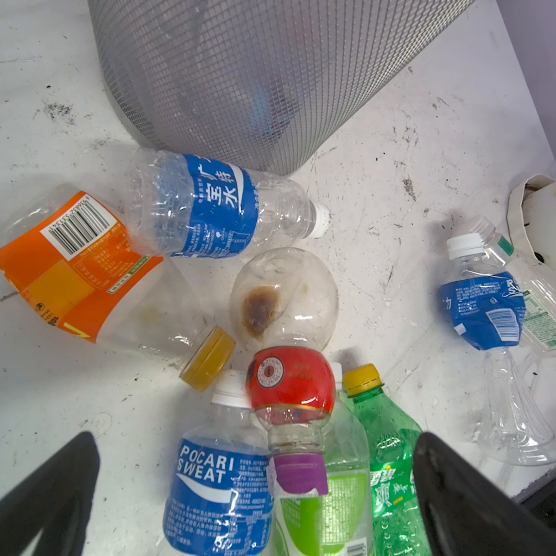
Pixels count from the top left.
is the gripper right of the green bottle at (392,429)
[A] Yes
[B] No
B
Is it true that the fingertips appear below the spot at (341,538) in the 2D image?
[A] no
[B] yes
A
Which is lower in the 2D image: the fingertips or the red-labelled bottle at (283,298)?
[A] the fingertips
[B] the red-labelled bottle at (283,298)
A
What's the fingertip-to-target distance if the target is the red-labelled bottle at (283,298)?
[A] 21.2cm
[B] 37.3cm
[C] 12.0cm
C
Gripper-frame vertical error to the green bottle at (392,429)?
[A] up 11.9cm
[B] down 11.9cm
B
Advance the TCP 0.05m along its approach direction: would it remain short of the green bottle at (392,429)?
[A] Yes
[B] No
A
